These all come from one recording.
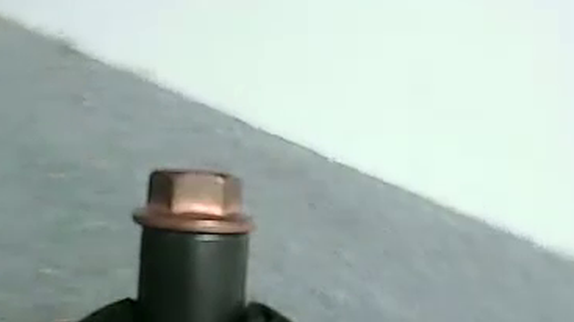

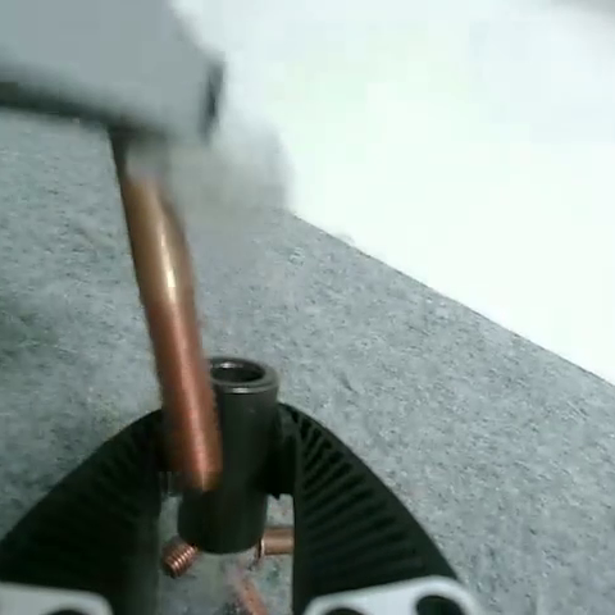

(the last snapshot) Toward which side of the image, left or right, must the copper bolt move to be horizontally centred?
right

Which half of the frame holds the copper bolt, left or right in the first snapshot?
left

